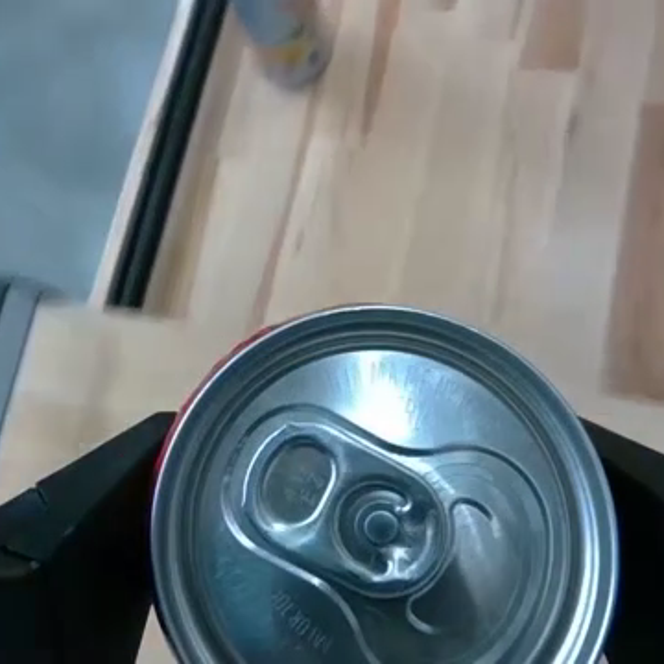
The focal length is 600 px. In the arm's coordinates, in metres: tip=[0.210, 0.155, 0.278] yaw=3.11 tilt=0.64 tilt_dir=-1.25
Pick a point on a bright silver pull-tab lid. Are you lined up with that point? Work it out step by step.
Bright silver pull-tab lid: at (384, 497)
Spot straight below the gripper: (359, 441)
Gap right in the picture ≈ 0.008 m
Gap up in the picture ≈ -0.010 m
Picture right, in the arm's axes = (cos(yaw), sin(yaw)) = (cos(3.11), sin(3.11)) = (-1.000, 0.032)
Picture up, in the arm's axes = (-sin(yaw), cos(yaw)) = (-0.032, -1.000)
Move = gap right × picture right + gap up × picture up = 0.008 × (-1.000, 0.032) + (-0.010) × (-0.032, -1.000) = (-0.008, 0.010) m
New position = tip + move = (0.210, 0.155) + (-0.008, 0.010) = (0.202, 0.165) m
Length of the move = √((-0.008)² + 0.010²) = 0.013 m
Lined up (within 0.02 m)? 0.013 < 0.02, so yes
